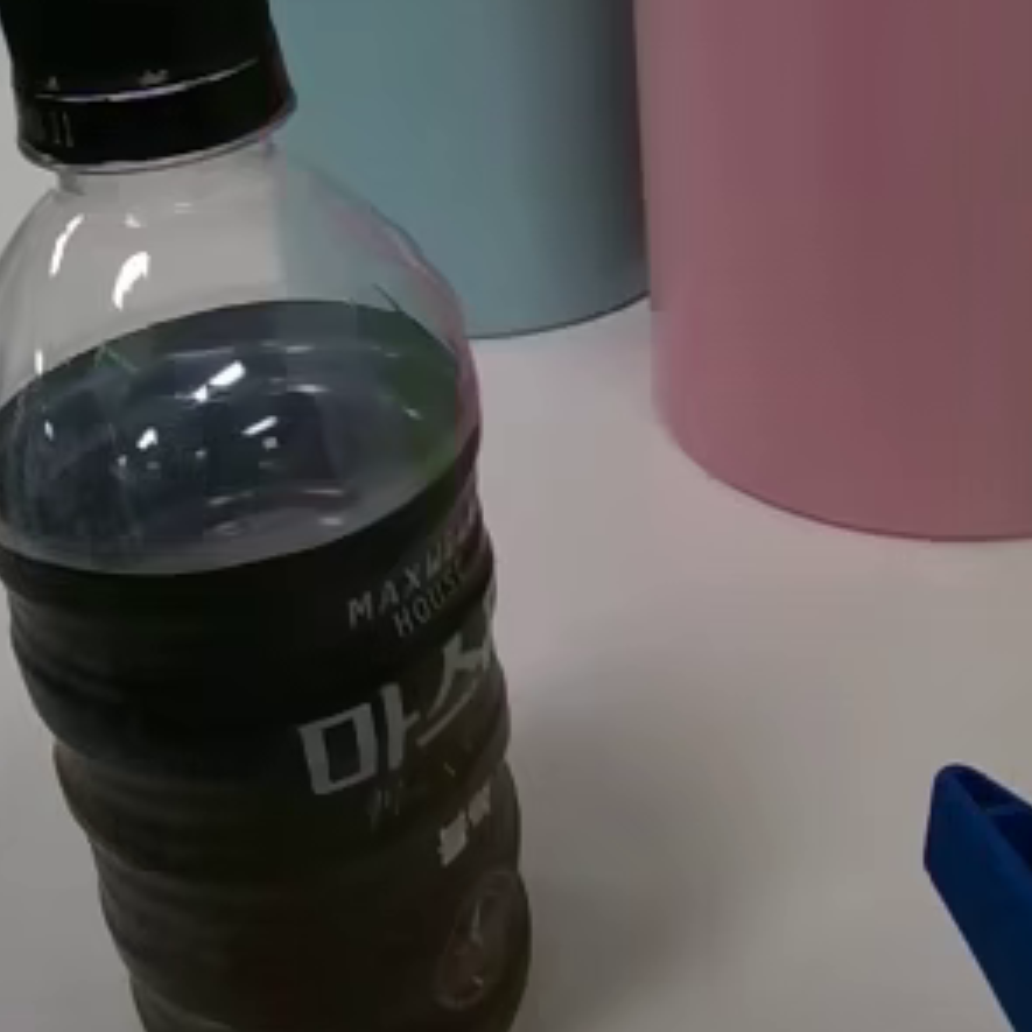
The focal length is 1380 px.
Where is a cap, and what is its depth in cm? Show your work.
Pixel: (148, 29)
Endpoints: (11, 56), (266, 11)
Size in pixels = sqrt((266 - 11)**2 + (56 - 11)**2) = 259 px
Physical size ~ 2.8 cm
Depth = focal length * physical size / size in pixels = 1380 * 2.8 / 259 = 14.9 cm
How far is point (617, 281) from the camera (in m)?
0.449
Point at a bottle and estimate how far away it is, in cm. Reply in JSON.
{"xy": [218, 467], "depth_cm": 15.5}
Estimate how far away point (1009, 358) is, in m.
0.305
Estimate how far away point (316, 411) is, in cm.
15.8
